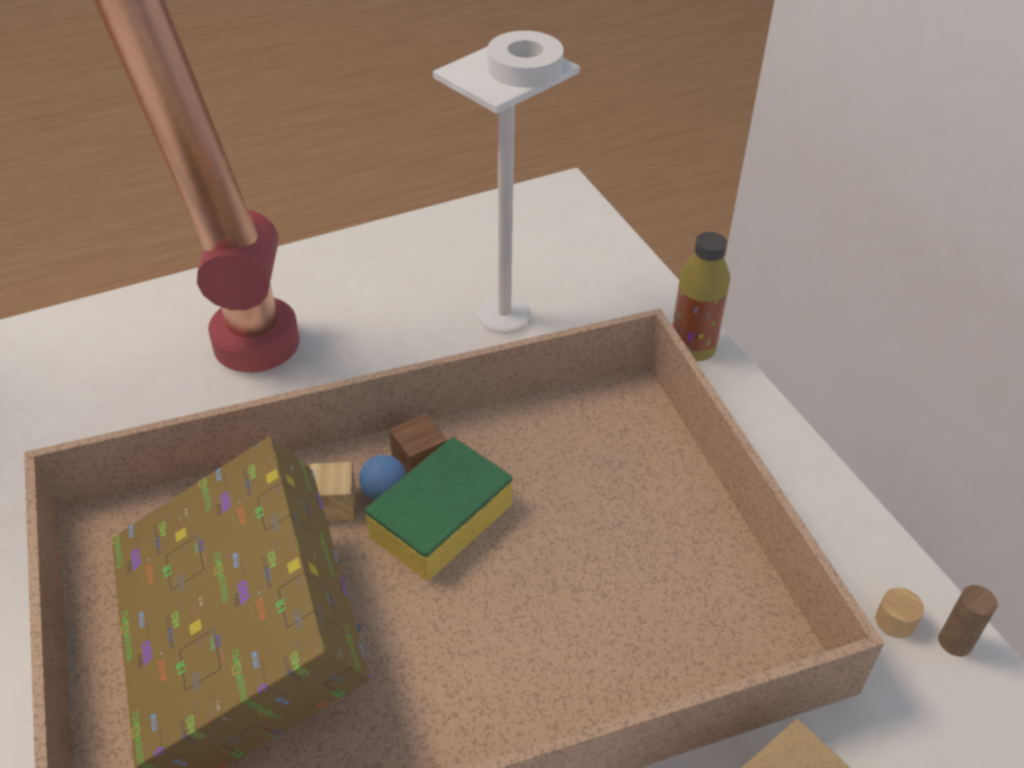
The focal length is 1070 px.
- How far do you reckon the bottle at pixel (702, 296) is from the cube at pixel (336, 489)? [m] Leave out the unit.
= 0.403
- Check whether the distance from the camera to the ball at pixel (380, 475) exceeds 0.52 m.
= yes
- In this picture, how far from the camera is the block at pixel (415, 441)? [m] Leave out the unit.
= 0.982
